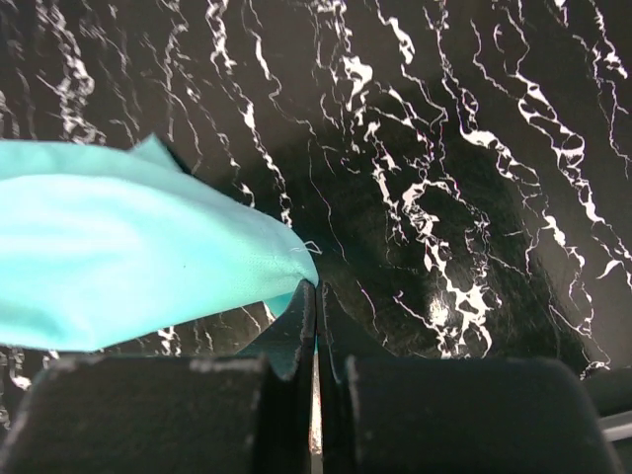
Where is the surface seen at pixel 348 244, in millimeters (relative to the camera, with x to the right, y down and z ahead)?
(28, 3, 389)

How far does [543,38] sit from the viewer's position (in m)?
0.354

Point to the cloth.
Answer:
[129,253]

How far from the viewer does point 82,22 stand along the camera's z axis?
1.611ft

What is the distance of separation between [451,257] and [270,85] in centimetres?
26.3

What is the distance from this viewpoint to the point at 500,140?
1.177 ft

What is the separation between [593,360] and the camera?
0.330 m

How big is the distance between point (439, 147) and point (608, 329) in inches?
8.53

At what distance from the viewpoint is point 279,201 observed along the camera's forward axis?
40.9 centimetres

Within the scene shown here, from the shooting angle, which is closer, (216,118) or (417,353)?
(417,353)

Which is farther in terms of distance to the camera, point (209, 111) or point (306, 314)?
point (209, 111)

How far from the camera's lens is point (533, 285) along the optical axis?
345 mm

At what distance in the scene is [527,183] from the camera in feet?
1.150

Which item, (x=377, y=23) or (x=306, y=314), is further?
(x=377, y=23)

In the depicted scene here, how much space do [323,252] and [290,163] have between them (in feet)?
0.330

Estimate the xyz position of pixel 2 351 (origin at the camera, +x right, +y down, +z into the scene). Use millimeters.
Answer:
(-409, 141, 493)

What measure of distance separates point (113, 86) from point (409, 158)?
14.67 inches

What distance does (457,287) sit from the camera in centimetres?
36.1
